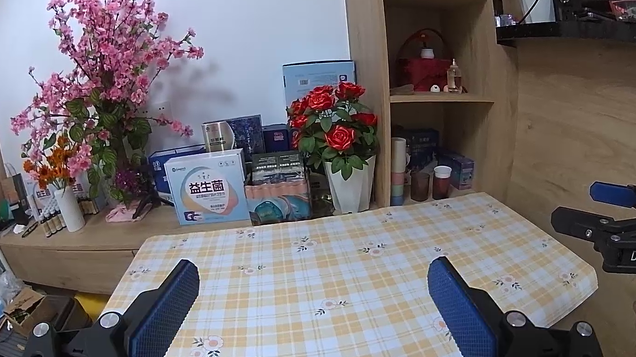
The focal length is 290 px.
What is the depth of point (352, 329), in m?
0.463
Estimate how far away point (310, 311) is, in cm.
51.7
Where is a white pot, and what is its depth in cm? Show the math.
Location: (353, 193)
Endpoints: (330, 188), (372, 183)
Size in the image = √((372 − 330)² + (188 − 183)²) = 42 px
Physical size ≈ 13.8 cm
Distance = focal length × physical size / size in the image = 290 × 13.8 / 42 = 95.3 cm
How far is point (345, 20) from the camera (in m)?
1.024
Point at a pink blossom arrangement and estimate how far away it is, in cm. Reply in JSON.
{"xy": [121, 51], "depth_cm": 73.3}
